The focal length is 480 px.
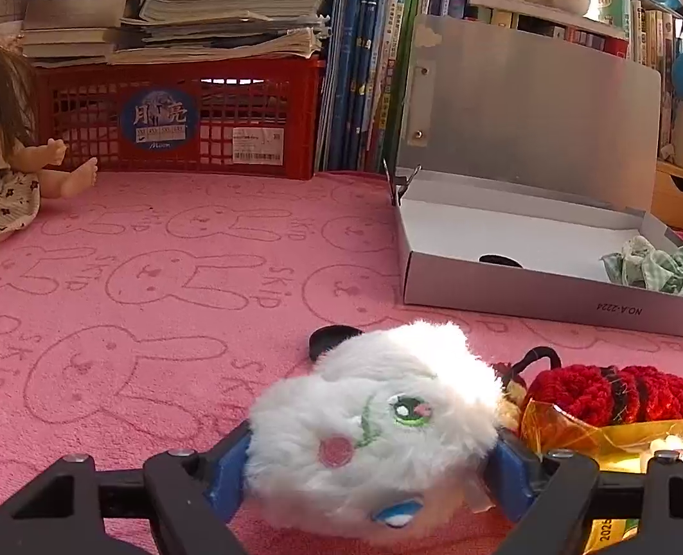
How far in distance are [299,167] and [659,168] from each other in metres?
0.450

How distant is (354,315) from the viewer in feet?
0.923

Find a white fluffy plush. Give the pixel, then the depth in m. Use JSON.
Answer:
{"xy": [373, 434], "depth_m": 0.119}

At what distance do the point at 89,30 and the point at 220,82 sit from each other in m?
0.179

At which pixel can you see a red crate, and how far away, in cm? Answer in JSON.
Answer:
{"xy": [180, 113], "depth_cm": 51.2}

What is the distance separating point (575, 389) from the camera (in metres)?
0.170

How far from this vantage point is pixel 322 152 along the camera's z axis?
0.539 meters

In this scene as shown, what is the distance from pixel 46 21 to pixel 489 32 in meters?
0.531

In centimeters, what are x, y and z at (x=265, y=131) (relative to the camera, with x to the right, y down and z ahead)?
(-8.5, -16.2, 51.3)

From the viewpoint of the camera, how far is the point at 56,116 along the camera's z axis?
0.514 meters

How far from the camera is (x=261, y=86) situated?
0.492 metres

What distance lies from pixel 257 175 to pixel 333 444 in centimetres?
45.3

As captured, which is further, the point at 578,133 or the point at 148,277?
the point at 578,133

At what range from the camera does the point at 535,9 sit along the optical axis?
0.469 metres

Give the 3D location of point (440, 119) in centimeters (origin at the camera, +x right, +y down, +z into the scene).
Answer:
(10.5, -17.3, 49.8)

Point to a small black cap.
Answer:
[331, 341]

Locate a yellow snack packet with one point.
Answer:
[649,447]

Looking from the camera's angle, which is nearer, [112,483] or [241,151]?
[112,483]

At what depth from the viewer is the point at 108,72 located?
0.489 meters

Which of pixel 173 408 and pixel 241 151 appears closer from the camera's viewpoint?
pixel 173 408

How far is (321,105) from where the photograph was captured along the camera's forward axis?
1.671ft
